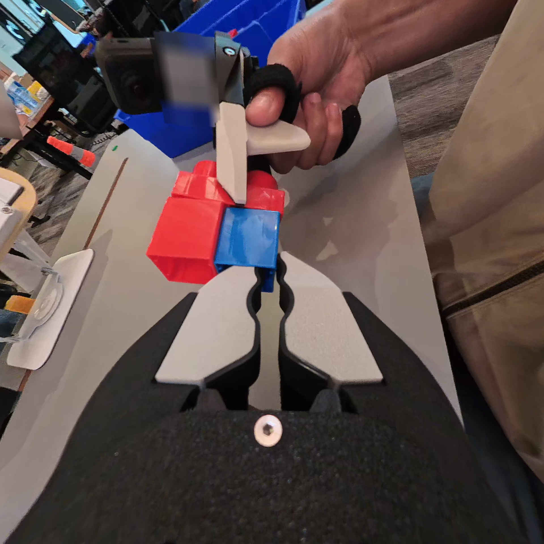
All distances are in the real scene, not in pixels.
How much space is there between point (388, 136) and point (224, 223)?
0.214m

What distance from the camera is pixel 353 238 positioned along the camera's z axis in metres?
0.209

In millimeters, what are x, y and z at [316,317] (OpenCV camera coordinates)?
(16, 17, 83)

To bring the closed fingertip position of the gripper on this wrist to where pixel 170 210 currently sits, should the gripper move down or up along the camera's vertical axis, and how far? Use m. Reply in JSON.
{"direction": "up", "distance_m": 0.023}

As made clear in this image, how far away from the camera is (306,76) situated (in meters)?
0.165

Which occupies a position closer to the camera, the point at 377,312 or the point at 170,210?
the point at 170,210

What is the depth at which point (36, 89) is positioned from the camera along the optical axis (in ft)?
6.636

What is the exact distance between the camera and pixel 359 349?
71mm

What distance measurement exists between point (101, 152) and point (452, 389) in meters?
4.615

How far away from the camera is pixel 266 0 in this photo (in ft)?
1.222

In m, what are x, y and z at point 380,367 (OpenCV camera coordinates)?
(0.031, 0.028, 0.066)

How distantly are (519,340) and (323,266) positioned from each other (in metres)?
0.155

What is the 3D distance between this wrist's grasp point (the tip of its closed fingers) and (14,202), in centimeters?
46.2

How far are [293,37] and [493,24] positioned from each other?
0.168 meters

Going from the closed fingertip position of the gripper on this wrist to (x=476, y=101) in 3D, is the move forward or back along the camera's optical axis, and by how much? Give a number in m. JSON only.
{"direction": "forward", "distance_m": 0.034}

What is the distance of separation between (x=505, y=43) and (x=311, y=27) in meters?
0.129

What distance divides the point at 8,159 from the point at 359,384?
398.7 cm

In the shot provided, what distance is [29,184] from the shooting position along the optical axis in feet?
1.222

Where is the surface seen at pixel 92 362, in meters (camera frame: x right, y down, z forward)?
(-0.249, 0.125, 0.317)

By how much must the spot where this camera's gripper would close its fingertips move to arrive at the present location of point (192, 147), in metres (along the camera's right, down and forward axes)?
(-0.147, -0.222, 0.280)

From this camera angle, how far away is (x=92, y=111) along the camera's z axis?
7.126ft

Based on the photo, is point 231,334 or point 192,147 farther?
point 192,147

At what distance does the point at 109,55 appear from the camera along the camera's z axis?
15.8 centimetres

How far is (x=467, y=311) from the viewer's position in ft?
0.712

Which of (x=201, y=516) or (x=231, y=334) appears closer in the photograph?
(x=201, y=516)

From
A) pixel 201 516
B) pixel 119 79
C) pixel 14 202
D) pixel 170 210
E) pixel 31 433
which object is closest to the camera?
pixel 201 516

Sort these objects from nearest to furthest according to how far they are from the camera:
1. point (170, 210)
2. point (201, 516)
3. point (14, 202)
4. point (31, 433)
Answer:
point (201, 516) → point (170, 210) → point (31, 433) → point (14, 202)
